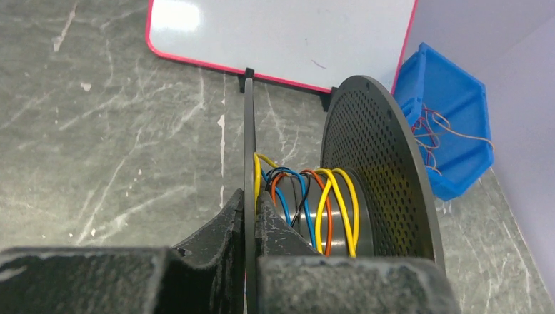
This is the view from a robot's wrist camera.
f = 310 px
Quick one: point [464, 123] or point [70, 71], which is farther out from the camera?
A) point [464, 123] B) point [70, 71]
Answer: A
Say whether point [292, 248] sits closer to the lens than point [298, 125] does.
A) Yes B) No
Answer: A
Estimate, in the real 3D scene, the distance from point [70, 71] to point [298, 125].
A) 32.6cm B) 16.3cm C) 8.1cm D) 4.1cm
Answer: A
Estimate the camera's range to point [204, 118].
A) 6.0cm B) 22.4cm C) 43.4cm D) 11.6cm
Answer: C
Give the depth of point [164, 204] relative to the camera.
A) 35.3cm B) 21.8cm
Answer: A
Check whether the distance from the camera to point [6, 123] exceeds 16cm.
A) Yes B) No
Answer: A
